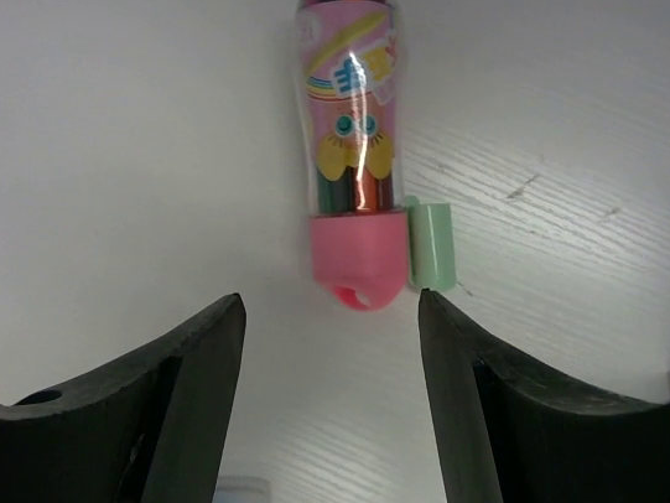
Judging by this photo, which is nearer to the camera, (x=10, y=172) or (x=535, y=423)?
(x=535, y=423)

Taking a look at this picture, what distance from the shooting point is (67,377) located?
9.75 inches

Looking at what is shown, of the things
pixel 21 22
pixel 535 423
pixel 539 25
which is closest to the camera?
pixel 535 423

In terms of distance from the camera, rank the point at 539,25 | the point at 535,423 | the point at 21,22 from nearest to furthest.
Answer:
1. the point at 535,423
2. the point at 539,25
3. the point at 21,22

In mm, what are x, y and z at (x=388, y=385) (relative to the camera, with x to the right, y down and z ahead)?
(25, 63, 232)

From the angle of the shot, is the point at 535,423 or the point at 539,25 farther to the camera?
the point at 539,25

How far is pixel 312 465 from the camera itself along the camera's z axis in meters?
0.237

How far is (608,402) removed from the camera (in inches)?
2.63

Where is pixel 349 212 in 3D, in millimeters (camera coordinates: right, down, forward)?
(6, -16, 195)

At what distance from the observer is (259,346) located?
0.237 meters

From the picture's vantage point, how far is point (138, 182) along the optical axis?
241 mm

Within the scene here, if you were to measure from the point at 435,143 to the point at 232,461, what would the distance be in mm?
181

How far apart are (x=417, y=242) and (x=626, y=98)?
0.117 m

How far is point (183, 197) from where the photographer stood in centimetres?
23.9

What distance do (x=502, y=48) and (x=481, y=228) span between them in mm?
84

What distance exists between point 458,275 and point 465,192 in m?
0.039

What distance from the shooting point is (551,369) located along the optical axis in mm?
86

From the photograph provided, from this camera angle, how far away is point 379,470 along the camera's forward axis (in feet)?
0.766

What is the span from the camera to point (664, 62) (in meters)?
0.215

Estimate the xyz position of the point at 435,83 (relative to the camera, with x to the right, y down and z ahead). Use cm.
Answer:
(4.7, -7.8, 22.5)

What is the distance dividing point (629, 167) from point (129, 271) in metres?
0.242

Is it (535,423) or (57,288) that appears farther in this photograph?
(57,288)

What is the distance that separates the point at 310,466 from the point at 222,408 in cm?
12.9
